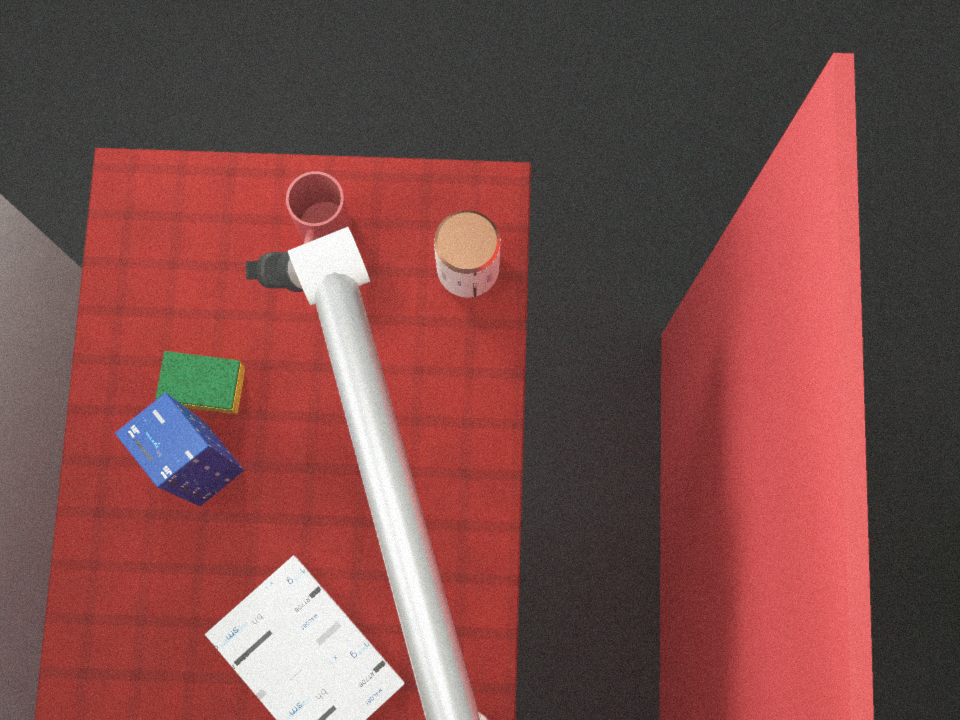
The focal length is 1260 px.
Please estimate the real-world length of the sponge seen at x=202, y=381, taking its longest visible dimension. Report lengths in metres. Roughly is fine. Return JSON. -> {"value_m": 0.1}
Confirm or deny: the can is wider than 0.1 m. Return JSON. -> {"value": false}
Quick one: is the sponge seen at x=202, y=381 under 0.04 m wide? Return JSON. -> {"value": false}
Estimate the camera's range to the book. Report lengths in metres. Roughly is fine. Return JSON. -> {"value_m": 1.4}
